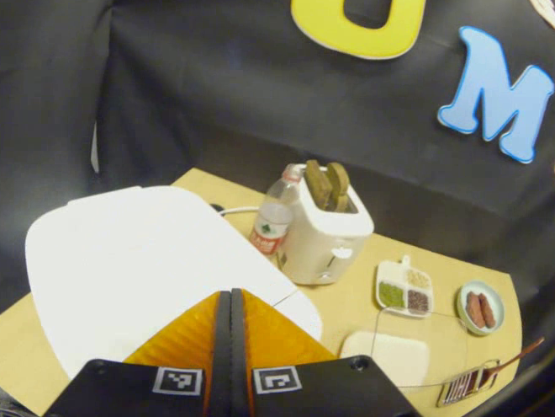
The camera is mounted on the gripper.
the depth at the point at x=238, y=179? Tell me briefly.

In this image, the depth of the point at x=238, y=179 is roughly 78.4 cm.

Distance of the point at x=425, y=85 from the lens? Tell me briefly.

The point at x=425, y=85 appears at a camera distance of 51.7 cm.

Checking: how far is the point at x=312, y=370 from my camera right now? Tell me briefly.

The point at x=312, y=370 appears at a camera distance of 7.3 cm.

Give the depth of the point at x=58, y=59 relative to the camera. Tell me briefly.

The distance from the camera to the point at x=58, y=59 is 41.1 cm.

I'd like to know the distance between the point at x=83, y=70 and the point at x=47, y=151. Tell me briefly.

The real-world distance between the point at x=83, y=70 and the point at x=47, y=151 is approximately 28.6 cm.

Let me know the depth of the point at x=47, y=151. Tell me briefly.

The point at x=47, y=151 appears at a camera distance of 52.5 cm.

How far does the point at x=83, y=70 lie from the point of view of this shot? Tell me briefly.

The point at x=83, y=70 is at a depth of 50.5 cm.

